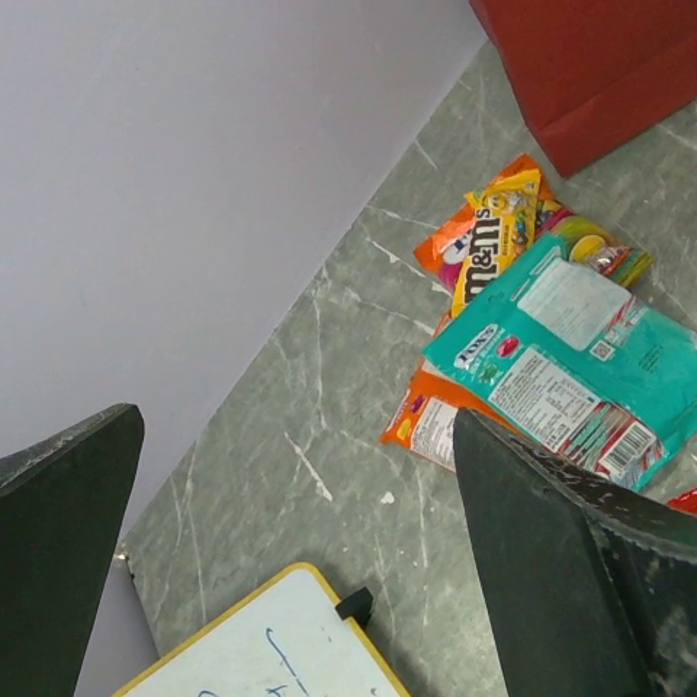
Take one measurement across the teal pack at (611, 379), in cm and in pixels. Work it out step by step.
Actual span ~ 17.0 cm
Endpoints: (481, 295), (693, 432)
Apparent span = sqrt((693 - 481)**2 + (432 - 295)**2) = 252 px
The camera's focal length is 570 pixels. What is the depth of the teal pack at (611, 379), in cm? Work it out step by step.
Distance from the camera = focal length * actual span / apparent span = 570 * 17.0 / 252 = 38.5 cm
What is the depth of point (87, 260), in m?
0.55
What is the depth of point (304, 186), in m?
0.63
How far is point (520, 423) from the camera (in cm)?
40.5
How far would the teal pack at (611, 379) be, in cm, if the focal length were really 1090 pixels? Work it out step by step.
Distance from the camera = focal length * actual span / apparent span = 1090 * 17.0 / 252 = 73.5 cm
